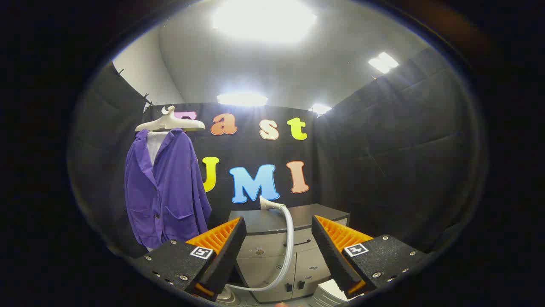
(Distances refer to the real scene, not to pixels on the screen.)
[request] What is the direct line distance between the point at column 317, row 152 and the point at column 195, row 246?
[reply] 1.300 m.
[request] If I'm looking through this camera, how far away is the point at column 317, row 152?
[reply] 1.282 m.
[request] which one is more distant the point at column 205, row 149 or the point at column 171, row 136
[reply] The point at column 205, row 149.
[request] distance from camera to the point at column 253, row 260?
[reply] 0.376 m.
